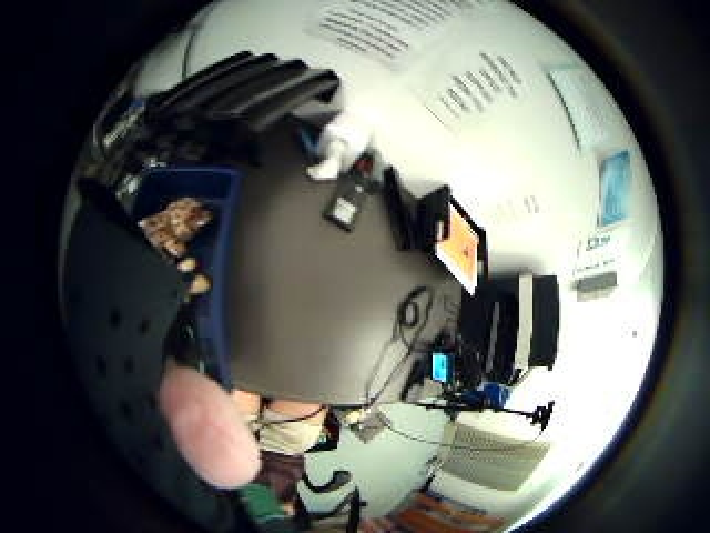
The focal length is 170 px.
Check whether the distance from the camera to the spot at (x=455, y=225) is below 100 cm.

yep

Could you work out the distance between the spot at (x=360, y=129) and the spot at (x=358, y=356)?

About 59.8 cm apart.

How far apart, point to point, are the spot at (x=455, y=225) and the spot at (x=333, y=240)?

Around 45.1 cm.

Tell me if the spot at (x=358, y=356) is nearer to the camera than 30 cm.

nope

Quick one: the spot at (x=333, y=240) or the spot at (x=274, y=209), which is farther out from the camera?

I think the spot at (x=333, y=240).

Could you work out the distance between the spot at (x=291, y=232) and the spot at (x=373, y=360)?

It comes to 39.2 cm.

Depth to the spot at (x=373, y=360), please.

Estimated at 40.6 cm.

